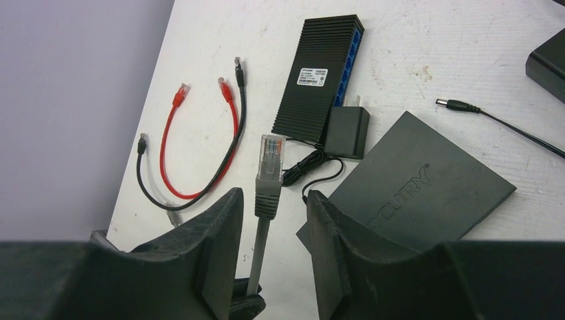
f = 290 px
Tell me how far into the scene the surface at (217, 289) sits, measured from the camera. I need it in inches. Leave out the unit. 3.3
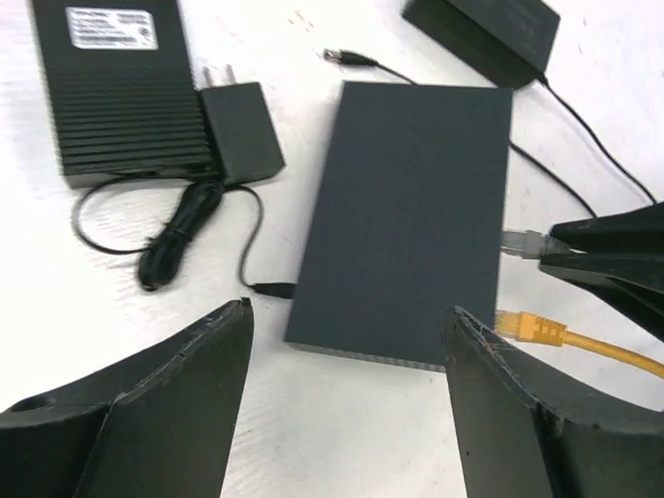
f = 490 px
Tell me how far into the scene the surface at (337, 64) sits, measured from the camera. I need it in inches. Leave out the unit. 12.5
